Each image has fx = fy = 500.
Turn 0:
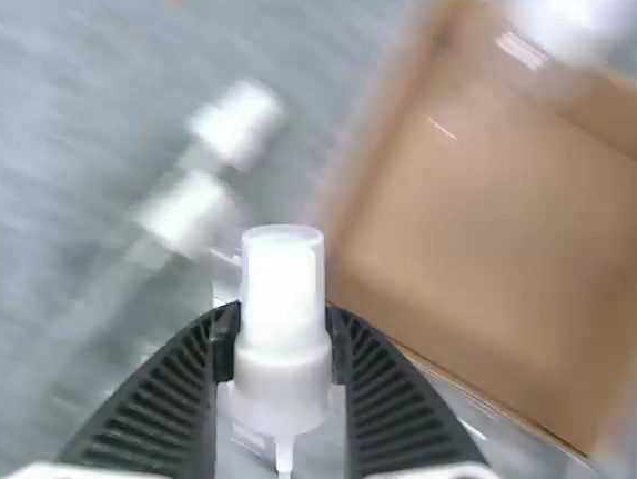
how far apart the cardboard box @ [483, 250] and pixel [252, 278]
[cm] 21.9 centimeters
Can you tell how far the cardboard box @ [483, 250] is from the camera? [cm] 30.4 centimeters
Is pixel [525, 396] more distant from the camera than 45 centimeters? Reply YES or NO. NO
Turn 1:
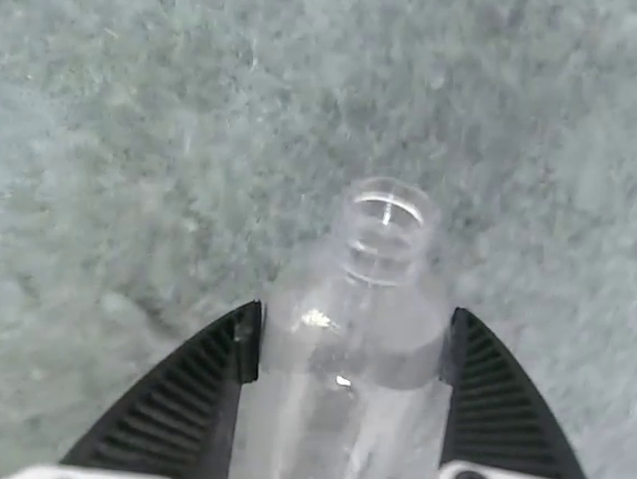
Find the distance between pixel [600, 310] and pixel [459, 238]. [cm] 6.1 centimeters
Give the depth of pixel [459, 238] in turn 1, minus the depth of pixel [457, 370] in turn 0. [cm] -13.0 centimeters
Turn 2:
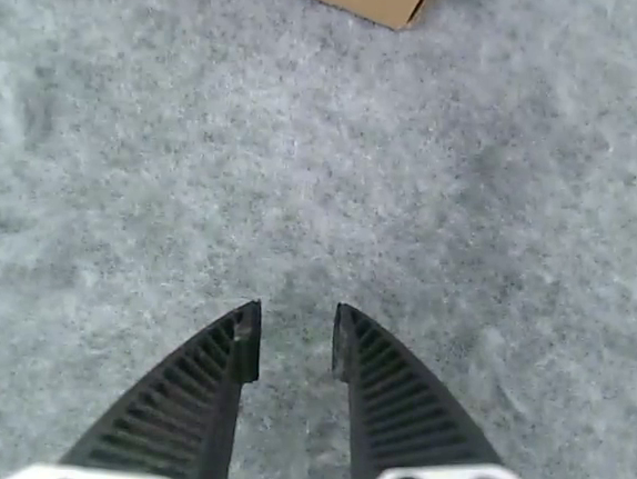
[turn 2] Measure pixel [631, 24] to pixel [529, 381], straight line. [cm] 12.7 centimeters
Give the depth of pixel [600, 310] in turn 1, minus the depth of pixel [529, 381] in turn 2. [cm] 3.2 centimeters
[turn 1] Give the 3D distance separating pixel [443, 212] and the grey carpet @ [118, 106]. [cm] 10.6 centimeters
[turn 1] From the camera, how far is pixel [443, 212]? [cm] 16.6 centimeters
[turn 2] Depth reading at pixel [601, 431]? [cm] 15.1 centimeters
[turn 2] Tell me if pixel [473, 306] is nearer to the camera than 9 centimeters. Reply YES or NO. NO
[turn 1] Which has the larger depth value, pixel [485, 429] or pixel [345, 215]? pixel [345, 215]
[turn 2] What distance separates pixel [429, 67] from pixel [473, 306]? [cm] 7.6 centimeters
